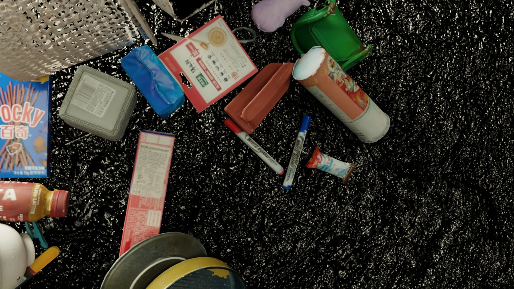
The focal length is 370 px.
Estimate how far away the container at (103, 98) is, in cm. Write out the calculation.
Edge pixels: (66, 92), (130, 117)
Actual size across the line of sight ≈ 10.1 cm
Apparent size = √((130 − 66)² + (117 − 92)²) = 69 px
Depth = focal length × actual size / apparent size = 370 × 10.1 / 69 = 54.2 cm
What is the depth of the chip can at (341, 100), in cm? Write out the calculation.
Edge pixels: (301, 56), (382, 137)
Actual size across the line of sight ≈ 20.9 cm
Apparent size = √((382 − 301)² + (137 − 56)²) = 115 px
Depth = focal length × actual size / apparent size = 370 × 20.9 / 115 = 67.2 cm
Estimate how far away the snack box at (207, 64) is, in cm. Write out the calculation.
Edge pixels: (179, 85), (240, 43)
Actual size across the line of sight ≈ 12.4 cm
Apparent size = √((240 − 179)² + (85 − 43)²) = 74 px
Depth = focal length × actual size / apparent size = 370 × 12.4 / 74 = 62.0 cm
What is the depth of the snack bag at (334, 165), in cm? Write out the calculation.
Edge pixels: (311, 156), (350, 175)
Actual size across the line of sight ≈ 8.5 cm
Apparent size = √((350 − 311)² + (175 − 156)²) = 43 px
Depth = focal length × actual size / apparent size = 370 × 8.5 / 43 = 73.1 cm
